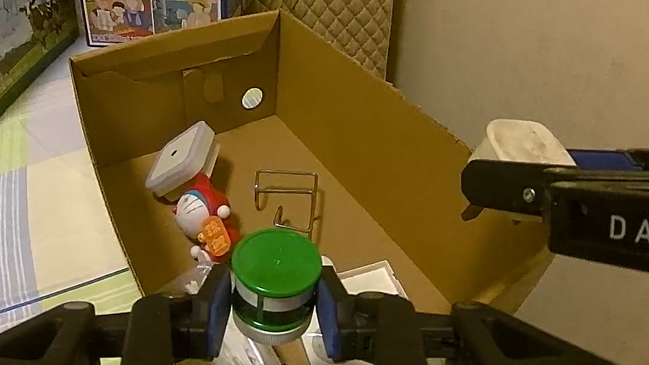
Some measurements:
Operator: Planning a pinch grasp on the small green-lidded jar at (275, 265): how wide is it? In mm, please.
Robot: 25 millimetres.
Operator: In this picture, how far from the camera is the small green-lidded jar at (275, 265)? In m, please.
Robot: 0.141 metres.
